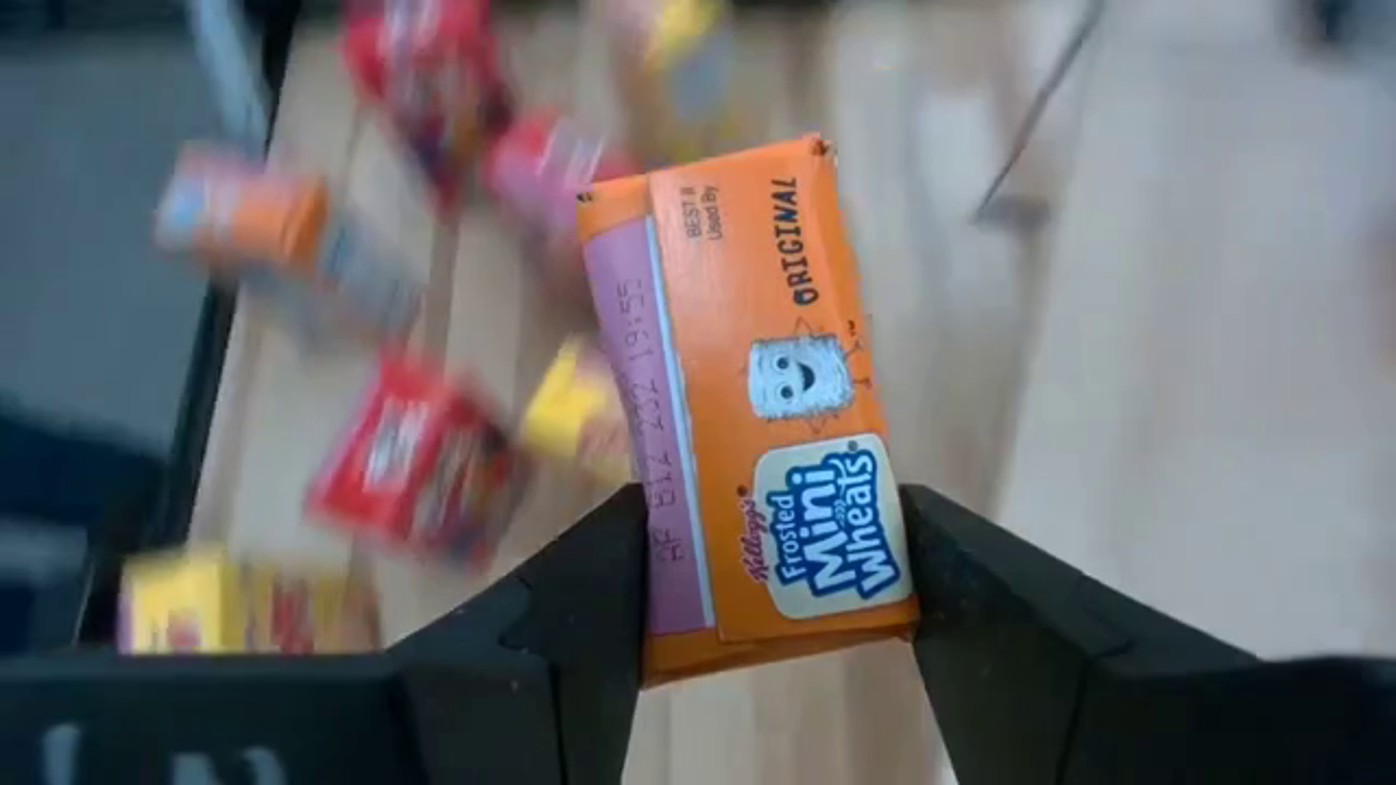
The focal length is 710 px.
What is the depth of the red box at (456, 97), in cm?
38.4
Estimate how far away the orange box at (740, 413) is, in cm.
9.1
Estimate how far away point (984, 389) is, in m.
0.409
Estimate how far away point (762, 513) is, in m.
0.087
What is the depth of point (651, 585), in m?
0.089
